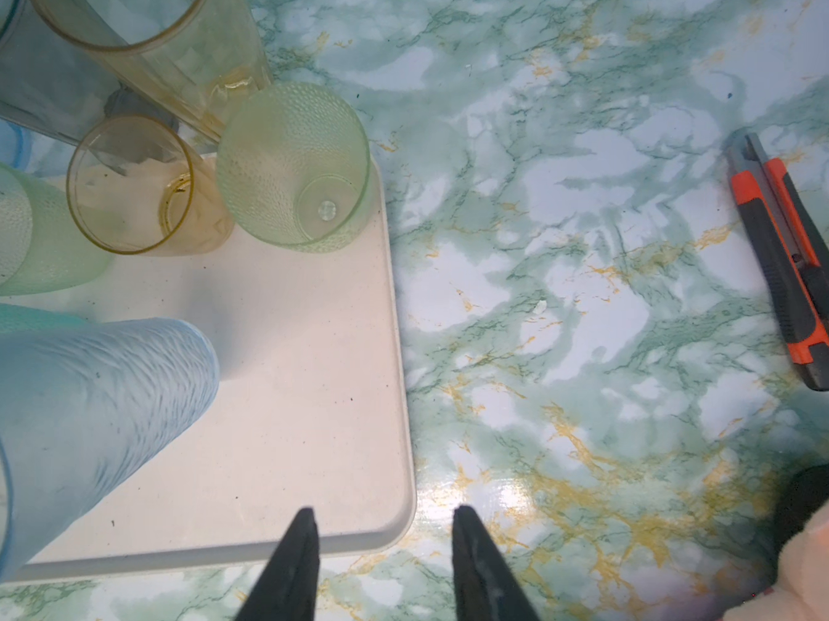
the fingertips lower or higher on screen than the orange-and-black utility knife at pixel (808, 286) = lower
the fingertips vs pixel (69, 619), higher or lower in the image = higher
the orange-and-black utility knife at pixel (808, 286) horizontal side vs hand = right
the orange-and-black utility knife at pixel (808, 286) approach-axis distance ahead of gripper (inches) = 7
